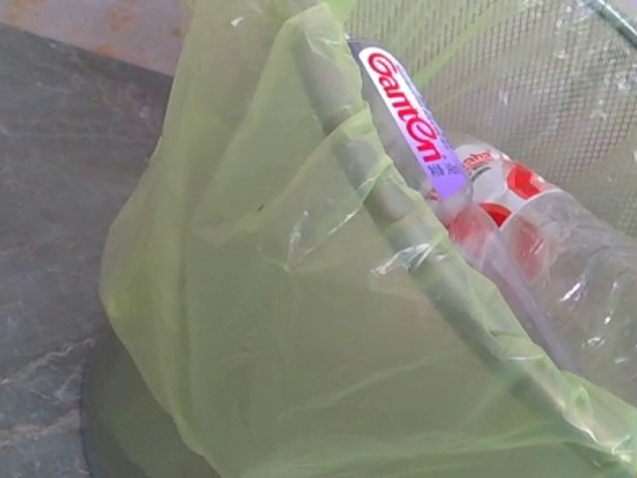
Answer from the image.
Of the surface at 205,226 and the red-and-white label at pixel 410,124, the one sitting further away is the red-and-white label at pixel 410,124.
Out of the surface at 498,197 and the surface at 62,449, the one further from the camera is the surface at 62,449.
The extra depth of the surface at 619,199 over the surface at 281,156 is 19.1 centimetres.
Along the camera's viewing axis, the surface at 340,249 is 13.1 centimetres out.
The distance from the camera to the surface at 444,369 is 12.5 centimetres.
